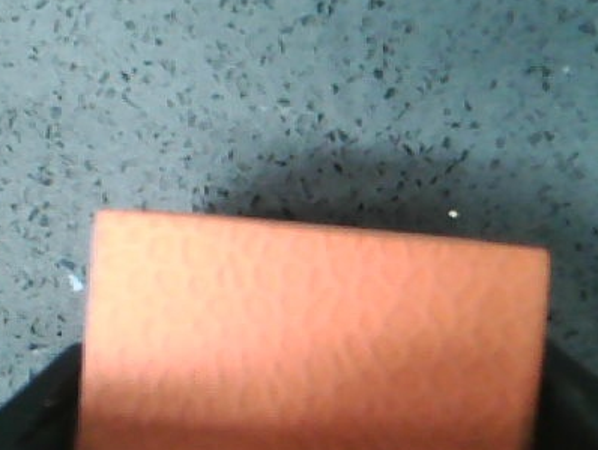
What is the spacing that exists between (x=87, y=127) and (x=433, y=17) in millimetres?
83

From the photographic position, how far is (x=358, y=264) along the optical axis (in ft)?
0.33

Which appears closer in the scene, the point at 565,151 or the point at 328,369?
the point at 328,369

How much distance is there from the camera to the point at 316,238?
0.335 feet

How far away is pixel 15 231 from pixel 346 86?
83 millimetres

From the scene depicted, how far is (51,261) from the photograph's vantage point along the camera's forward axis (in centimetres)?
16.9

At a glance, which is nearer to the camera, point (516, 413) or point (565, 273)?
point (516, 413)

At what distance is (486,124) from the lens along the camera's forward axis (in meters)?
0.16

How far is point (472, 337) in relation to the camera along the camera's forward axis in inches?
3.98

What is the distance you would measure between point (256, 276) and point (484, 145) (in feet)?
0.26

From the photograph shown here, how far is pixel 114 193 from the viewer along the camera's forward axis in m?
0.17

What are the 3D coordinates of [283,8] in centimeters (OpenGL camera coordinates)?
(-0.4, 5.0, -16.9)

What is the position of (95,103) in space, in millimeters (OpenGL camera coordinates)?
(-48, 28, -171)

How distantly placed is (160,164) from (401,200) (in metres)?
0.06

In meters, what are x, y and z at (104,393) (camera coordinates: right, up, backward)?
(-0.026, -0.023, -0.102)

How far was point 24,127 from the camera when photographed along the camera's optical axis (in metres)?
0.17

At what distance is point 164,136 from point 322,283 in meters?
0.08

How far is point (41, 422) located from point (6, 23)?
0.12 m

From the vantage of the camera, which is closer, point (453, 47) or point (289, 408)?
point (289, 408)

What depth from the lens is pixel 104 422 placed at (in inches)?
4.00

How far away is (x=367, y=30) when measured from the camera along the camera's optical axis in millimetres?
167
